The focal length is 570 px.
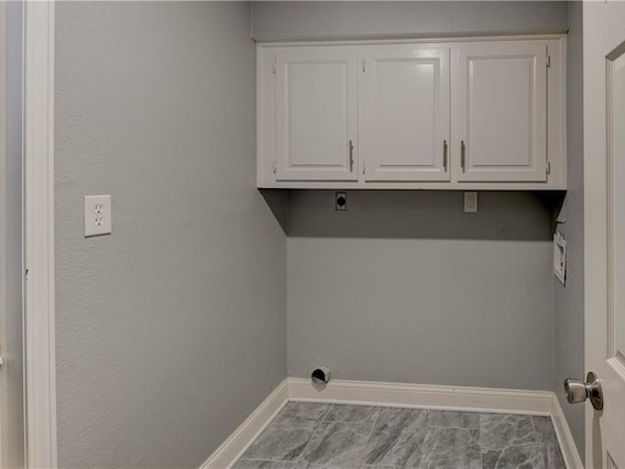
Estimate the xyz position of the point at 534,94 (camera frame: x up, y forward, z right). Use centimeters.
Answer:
(69, 277, 109)

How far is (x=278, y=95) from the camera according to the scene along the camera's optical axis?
9.86ft

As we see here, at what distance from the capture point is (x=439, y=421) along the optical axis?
10.0 feet

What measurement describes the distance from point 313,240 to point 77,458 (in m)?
2.01

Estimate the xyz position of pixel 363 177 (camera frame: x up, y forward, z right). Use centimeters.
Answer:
(30, 295, 27)

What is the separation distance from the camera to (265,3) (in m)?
2.94

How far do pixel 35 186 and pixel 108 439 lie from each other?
2.63 feet

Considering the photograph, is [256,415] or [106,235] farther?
[256,415]

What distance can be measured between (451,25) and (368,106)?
1.84 feet

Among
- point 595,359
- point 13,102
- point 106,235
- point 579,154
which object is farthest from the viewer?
point 579,154

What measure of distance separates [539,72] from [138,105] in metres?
1.95

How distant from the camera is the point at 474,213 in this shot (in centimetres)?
321

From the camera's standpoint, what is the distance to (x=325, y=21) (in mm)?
2900

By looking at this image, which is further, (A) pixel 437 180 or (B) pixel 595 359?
(A) pixel 437 180

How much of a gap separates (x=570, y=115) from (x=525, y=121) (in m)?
0.24

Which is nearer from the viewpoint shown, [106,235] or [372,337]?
[106,235]

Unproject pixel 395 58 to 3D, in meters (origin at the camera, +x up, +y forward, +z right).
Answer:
(0.90, 2.89, 0.43)

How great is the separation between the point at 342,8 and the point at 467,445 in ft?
7.43

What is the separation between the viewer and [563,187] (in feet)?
8.92

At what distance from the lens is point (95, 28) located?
1621 mm

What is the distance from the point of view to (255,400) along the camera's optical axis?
2.93 m

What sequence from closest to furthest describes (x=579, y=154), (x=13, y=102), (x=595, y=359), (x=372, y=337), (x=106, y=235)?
(x=595, y=359) < (x=13, y=102) < (x=106, y=235) < (x=579, y=154) < (x=372, y=337)

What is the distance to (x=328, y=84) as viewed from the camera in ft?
9.68
